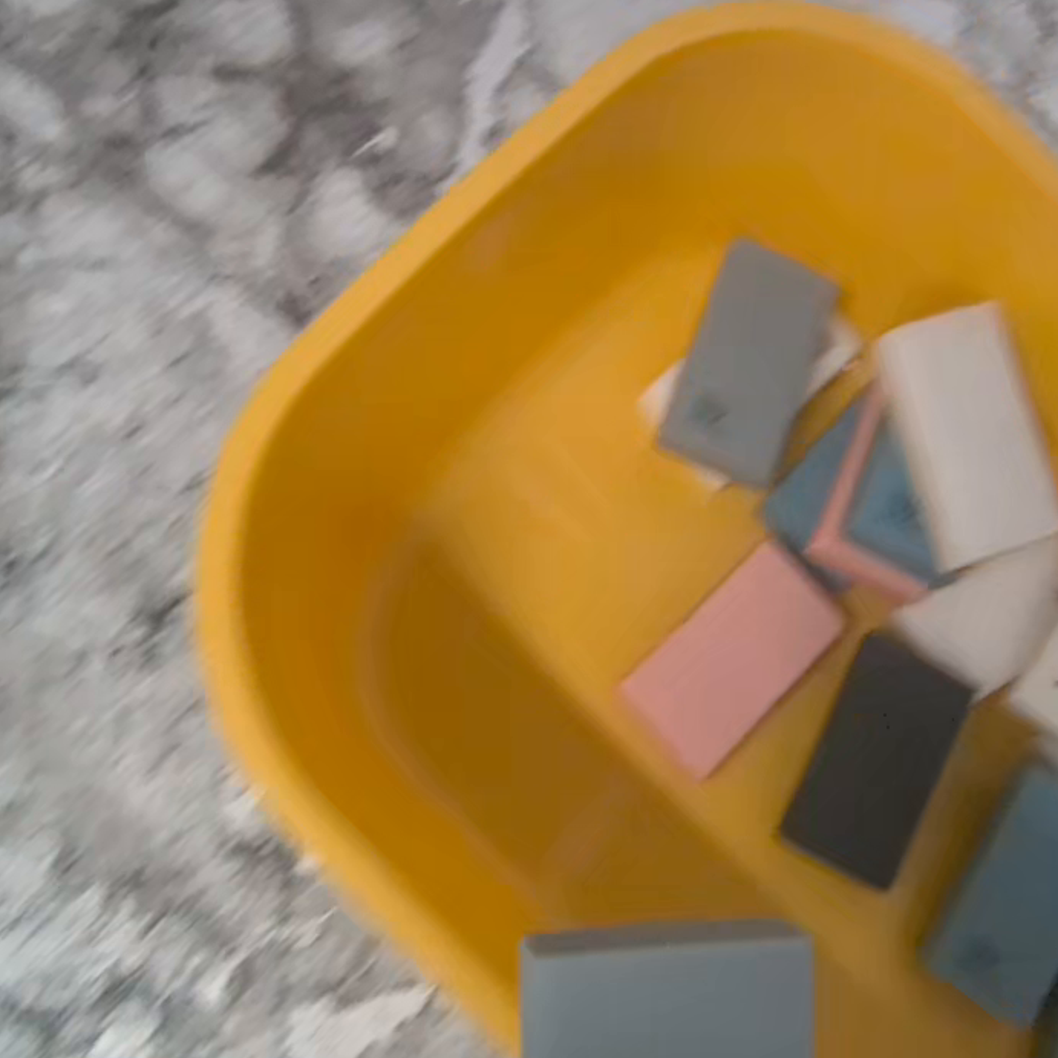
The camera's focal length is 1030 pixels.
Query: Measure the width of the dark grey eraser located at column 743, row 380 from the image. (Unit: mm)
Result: 26 mm
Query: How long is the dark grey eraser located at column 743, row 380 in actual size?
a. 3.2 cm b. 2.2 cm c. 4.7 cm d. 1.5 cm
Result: c
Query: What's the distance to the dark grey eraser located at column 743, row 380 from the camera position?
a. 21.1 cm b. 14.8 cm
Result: a
